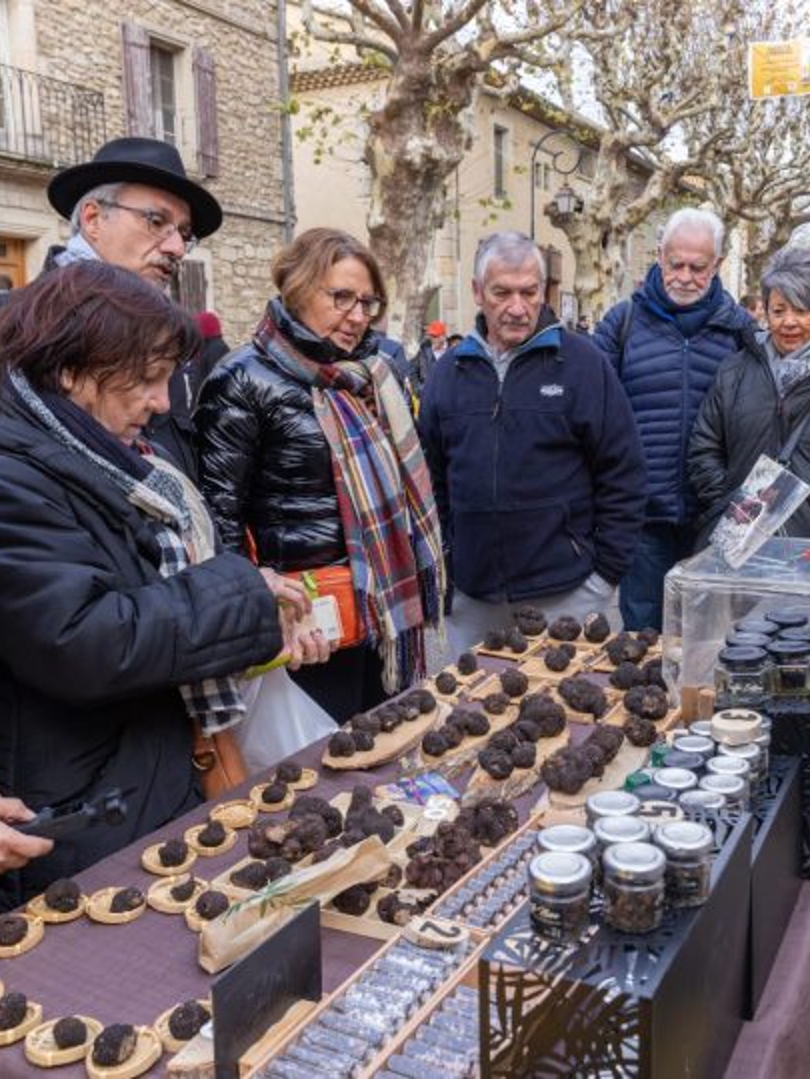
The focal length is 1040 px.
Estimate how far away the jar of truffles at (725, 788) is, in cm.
135.3
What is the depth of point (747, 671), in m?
1.699
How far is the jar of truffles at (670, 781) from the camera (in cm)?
136.7
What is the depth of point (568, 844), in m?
1.141
